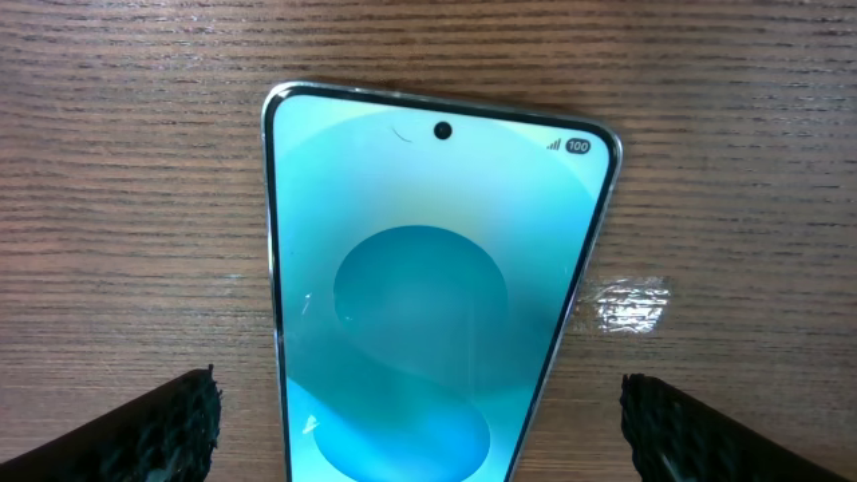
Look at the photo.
Is the fingertip distance to the phone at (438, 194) shorter than 70 millimetres? Write 1 for yes and 0 for no. 1
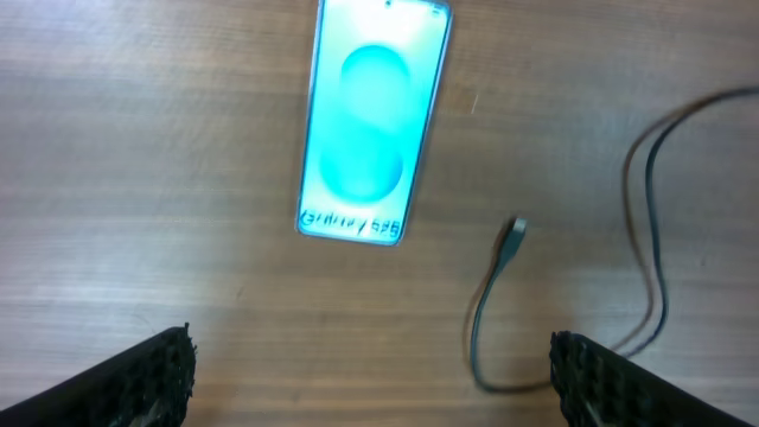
Is the fingertip distance to the phone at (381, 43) shorter than 300 millimetres? Write 1 for yes and 0 for no. 1
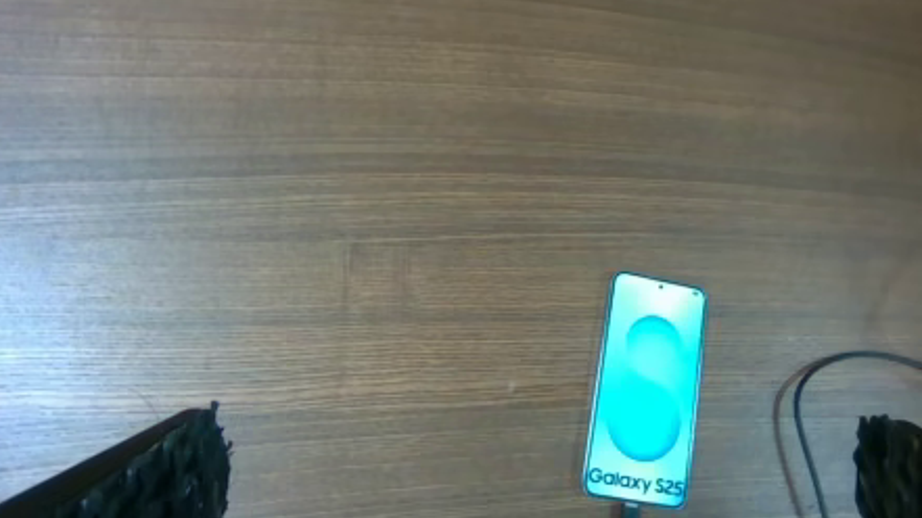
Is the fingertip distance to the phone shorter than 600 millimetres? Write 1 for yes and 0 for no. 1
